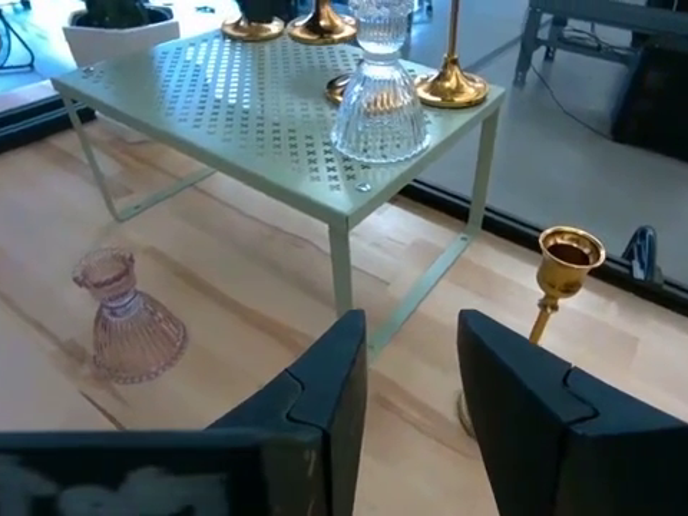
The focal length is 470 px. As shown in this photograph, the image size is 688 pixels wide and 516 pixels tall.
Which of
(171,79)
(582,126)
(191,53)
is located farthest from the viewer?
(582,126)

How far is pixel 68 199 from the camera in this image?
540 millimetres

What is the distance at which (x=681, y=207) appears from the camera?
6.280 ft

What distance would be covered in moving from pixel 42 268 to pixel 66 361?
12.7 cm

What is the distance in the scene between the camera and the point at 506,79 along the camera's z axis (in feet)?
9.535

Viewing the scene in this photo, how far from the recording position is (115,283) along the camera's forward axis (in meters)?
0.326

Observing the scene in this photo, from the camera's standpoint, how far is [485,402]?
0.086 m

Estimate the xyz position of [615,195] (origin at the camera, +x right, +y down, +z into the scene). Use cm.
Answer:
(121.5, -28.0, 198.7)

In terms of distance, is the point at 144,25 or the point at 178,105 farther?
the point at 144,25

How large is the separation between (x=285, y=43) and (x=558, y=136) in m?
2.273

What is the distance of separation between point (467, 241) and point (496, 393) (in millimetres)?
411

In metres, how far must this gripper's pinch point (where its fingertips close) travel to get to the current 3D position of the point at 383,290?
0.320

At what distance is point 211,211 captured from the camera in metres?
0.521

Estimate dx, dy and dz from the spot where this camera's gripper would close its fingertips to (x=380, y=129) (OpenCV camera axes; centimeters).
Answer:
(0.6, -10.1, 19.3)

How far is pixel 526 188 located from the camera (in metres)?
2.039

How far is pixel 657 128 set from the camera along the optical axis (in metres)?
2.163

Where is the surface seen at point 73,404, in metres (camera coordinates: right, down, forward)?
(-0.194, 0.106, 0.349)

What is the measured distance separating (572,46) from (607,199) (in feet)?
4.069

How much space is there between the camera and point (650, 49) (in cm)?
200.1

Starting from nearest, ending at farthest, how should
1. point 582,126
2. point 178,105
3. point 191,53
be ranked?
1. point 178,105
2. point 191,53
3. point 582,126

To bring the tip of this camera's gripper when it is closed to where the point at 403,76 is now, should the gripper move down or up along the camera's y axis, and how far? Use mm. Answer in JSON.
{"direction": "up", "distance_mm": 136}

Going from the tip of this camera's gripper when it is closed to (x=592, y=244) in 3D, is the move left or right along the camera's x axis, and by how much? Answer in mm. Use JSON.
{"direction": "right", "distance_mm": 111}

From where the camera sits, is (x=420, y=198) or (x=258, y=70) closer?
(x=258, y=70)

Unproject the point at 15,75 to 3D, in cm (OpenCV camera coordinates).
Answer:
(-193.9, -108.2, 286.9)

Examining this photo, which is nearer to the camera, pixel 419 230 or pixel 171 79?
pixel 171 79

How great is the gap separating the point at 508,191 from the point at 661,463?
212.7 cm

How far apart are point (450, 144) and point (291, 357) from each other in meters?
0.206
